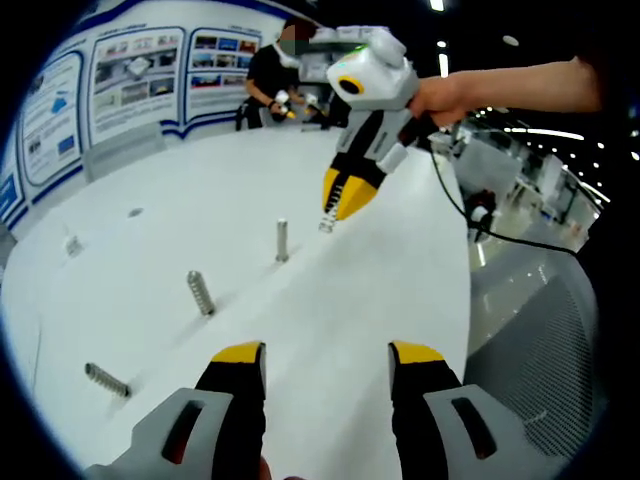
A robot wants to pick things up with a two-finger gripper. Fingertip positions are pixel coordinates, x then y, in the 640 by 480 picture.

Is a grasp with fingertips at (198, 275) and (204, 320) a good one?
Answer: Yes

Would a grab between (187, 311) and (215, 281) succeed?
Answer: Yes

